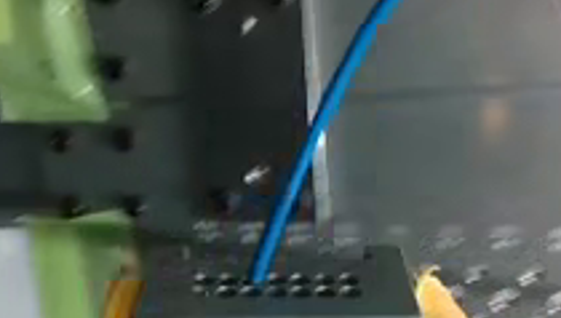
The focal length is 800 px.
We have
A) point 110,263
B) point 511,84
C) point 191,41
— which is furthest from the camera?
point 110,263

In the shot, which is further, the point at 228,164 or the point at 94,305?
the point at 94,305

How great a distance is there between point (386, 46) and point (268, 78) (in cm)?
4.6

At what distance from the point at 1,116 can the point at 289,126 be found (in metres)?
0.131

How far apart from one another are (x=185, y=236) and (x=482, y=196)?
12.2 centimetres

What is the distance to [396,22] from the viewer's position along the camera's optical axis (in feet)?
0.979

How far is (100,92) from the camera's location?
33.4cm

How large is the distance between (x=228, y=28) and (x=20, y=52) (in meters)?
0.091

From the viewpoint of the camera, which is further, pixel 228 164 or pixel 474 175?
pixel 228 164

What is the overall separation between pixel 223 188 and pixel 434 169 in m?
0.084

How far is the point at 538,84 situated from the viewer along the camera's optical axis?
0.290 m

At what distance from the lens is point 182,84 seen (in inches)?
12.72

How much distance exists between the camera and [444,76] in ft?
0.978

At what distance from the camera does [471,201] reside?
0.304 metres

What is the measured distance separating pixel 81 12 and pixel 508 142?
17.5 cm

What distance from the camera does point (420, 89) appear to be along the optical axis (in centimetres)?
30.1

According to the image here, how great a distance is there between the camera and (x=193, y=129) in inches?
12.81

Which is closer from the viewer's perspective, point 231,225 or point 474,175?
point 474,175

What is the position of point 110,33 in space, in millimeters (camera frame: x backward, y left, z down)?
(-328, 69, -51)

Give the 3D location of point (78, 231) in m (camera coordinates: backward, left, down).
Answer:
(-0.350, 0.088, 0.032)

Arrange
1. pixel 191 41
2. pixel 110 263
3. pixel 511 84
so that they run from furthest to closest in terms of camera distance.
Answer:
pixel 110 263
pixel 191 41
pixel 511 84

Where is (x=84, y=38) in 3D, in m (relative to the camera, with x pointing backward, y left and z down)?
(-0.330, 0.080, -0.049)

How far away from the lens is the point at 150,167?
1.098ft
